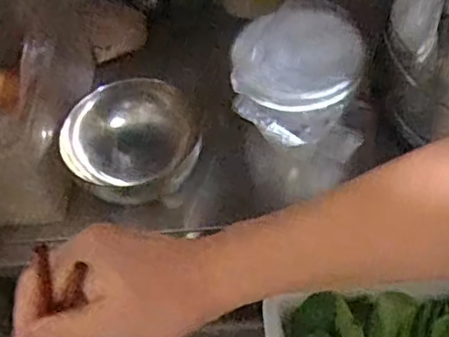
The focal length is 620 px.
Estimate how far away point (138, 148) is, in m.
0.651
